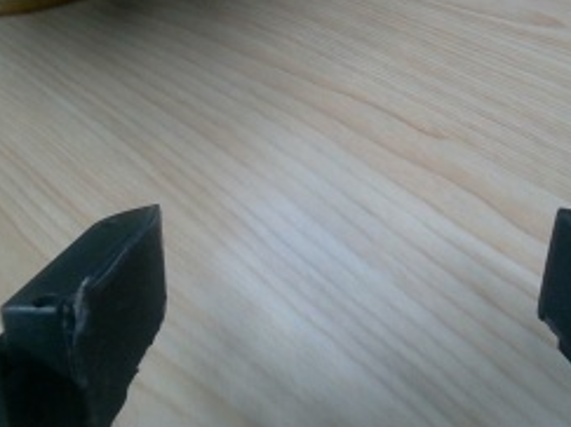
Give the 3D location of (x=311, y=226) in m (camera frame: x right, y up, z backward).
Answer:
(0.008, -0.004, -0.158)

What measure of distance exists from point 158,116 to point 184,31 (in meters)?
0.057

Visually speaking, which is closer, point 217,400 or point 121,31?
point 217,400

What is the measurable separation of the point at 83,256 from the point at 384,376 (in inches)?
3.27

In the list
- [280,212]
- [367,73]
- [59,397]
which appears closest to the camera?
[59,397]

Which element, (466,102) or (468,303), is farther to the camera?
(466,102)

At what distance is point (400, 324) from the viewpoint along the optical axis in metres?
0.137

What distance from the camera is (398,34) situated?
22.1 centimetres

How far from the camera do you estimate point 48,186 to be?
17.3 centimetres

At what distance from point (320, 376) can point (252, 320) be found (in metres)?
0.024

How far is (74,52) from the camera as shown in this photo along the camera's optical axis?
0.221m

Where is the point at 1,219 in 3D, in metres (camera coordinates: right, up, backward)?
(-0.090, -0.002, -0.164)

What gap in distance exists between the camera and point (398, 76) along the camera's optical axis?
202 millimetres

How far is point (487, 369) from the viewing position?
129mm

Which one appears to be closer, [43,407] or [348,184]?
[43,407]

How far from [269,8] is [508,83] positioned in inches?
4.43

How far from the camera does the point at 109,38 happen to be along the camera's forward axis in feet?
0.744

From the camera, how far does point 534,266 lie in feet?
0.481

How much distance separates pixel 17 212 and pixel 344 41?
143 millimetres

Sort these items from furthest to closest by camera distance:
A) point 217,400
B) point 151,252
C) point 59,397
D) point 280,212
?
point 280,212 > point 217,400 > point 151,252 > point 59,397

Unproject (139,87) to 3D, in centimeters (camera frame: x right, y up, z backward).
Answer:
(-5.7, 5.0, -20.4)

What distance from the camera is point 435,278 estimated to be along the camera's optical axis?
14.5 cm
